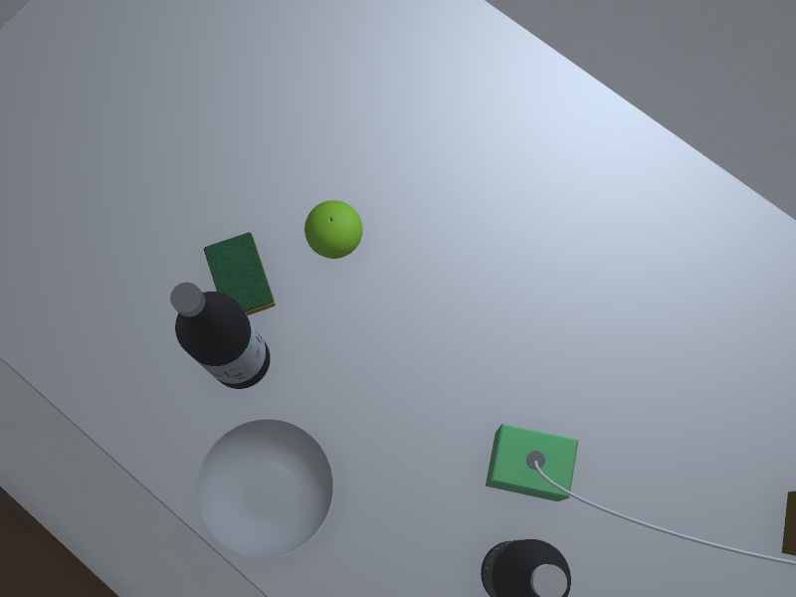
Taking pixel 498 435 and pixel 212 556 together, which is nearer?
pixel 498 435

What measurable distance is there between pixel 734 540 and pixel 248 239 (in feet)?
2.316

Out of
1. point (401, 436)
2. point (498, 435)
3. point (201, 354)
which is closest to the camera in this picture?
point (201, 354)

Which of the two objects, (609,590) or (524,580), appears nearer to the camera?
(524,580)

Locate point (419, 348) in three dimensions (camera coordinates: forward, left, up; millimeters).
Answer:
(1179, -27, -64)

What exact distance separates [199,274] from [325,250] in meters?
0.177

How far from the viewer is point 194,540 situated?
1.866 meters

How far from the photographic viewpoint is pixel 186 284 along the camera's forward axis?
891mm

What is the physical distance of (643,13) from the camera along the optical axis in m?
2.170

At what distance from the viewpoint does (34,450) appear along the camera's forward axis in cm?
191.7

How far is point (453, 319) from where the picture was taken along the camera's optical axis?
118.9cm

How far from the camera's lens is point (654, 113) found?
210.2 centimetres

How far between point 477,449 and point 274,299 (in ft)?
1.046

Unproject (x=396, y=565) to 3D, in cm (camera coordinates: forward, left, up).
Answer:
(111.0, 0.2, -32.0)

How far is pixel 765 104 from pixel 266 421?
1522 millimetres

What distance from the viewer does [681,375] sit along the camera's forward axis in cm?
116.7

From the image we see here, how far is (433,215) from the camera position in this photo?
48.28 inches
